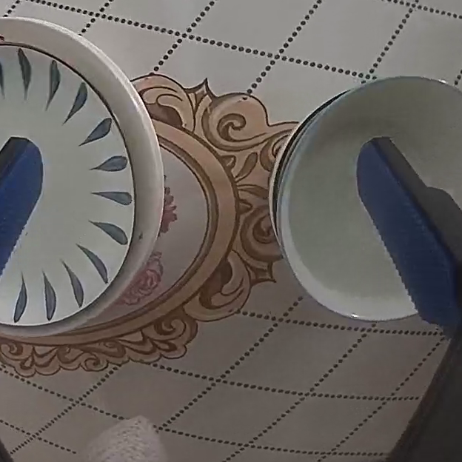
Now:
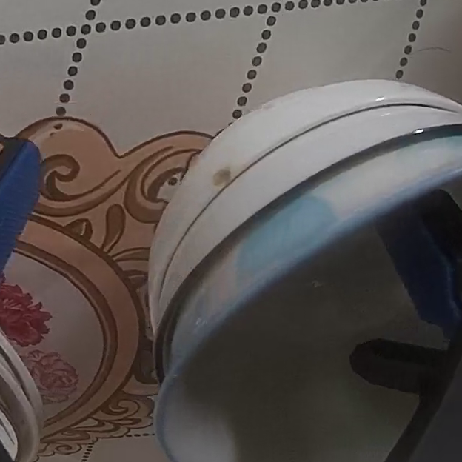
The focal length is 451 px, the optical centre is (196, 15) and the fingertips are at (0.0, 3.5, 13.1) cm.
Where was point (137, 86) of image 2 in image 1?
[291, 92]
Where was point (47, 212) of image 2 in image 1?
[215, 144]
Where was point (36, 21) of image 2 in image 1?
[254, 45]
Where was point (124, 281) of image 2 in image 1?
[236, 206]
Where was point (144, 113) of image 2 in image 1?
[289, 107]
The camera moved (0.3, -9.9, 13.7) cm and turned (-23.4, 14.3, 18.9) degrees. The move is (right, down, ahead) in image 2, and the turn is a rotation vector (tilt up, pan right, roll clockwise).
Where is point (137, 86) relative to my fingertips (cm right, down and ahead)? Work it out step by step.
Same point in image 1: (291, 92)
Lens distortion: small
Without the rotation = (291, 92) rotated by (23.4, -14.3, -18.9) degrees = (167, -109)
Shift in y = -109 - 86 = -195 px
Pixels from centre = -109 - 15 = -124 px
Depth = (focal length * move down - pixels from centre * move ahead) / shift = (451 * (-9.9) - (-124) * 13.7) / (-195) = (-4464.9 - (-1698.8)) / (-195) = -2766.1 / (-195) = 14.2 cm
Right of the camera = (x - centre x) * depth / focal length = (137 - 196) * 14.2 / 451 = -1.9 cm
Down from the camera = (y - centre y) * depth / focal length = (86 - 15) * 14.2 / 451 = 2.2 cm
Offset = (right, down, depth) - fingertips = (-1.9, 2.2, 14.2) - (0.0, 3.5, 13.1) = (-1.9, -1.3, 1.1) cm
Would the fingertips close on that exact spot? maybe
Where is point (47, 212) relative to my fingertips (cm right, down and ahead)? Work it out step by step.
Same point in image 1: (215, 144)
Lens distortion: large, but it mostly cancels out here
Without the rotation = (215, 144) rotated by (23.4, -14.3, -18.9) degrees = (113, -35)
Shift in y = -35 - 212 = -247 px
Pixels from centre = -35 - 15 = -50 px
Depth = (focal length * move down - pixels from centre * move ahead) / shift = (451 * (-9.9) - (-50) * 13.7) / (-247) = (-4464.9 - (-685)) / (-247) = -3779.9 / (-247) = 15.3 cm
Right of the camera: about -5.7 cm
Down from the camera: about 7.5 cm
Offset = (right, down, depth) - fingertips = (-5.7, 7.5, 15.3) - (0.0, 3.5, 13.1) = (-5.7, 4.0, 2.2) cm
Would the fingertips close on that exact spot? no
